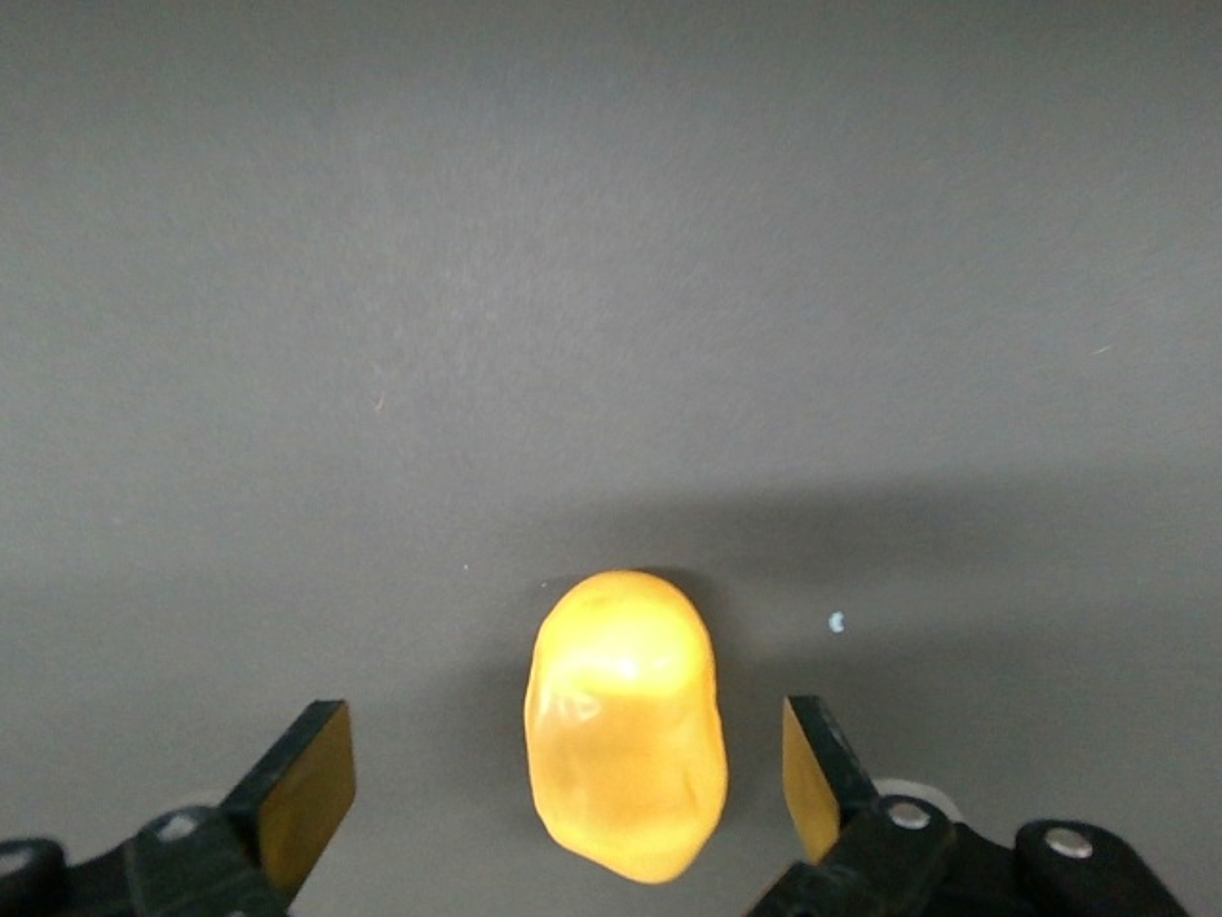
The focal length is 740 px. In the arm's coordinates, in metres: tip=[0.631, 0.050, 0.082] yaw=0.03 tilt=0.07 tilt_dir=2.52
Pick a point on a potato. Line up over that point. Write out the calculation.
Potato: pixel (627, 726)
Going straight down, the gripper lands at: (587, 689)
Error right in the picture ≈ 0.011 m
Error up in the picture ≈ -0.010 m
Picture right, in the arm's axes = (cos(yaw), sin(yaw)) = (cos(0.03), sin(0.03)) = (1.000, 0.030)
Picture up, in the arm's axes = (-sin(yaw), cos(yaw)) = (-0.030, 1.000)
Move = error right · picture right + error up · picture up = 0.011 · (1.000, 0.030) + (-0.010) · (-0.030, 1.000) = (0.011, -0.010) m
Target = tip + move = (0.631, 0.050) + (0.011, -0.010) = (0.642, 0.040) m
Length of the move = √(0.011² + (-0.010)²) = 0.015 m
Already lined up (within 0.02 m)? 0.015 < 0.02, so yes
